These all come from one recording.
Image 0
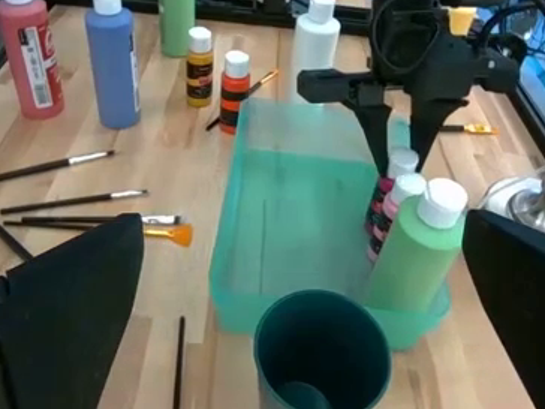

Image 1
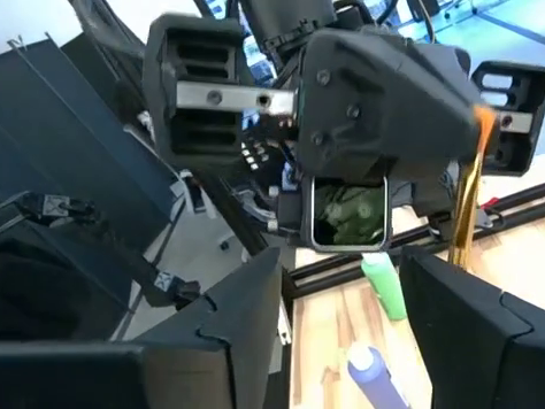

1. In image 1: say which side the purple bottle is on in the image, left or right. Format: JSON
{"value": "right"}
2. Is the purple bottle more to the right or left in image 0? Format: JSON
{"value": "left"}
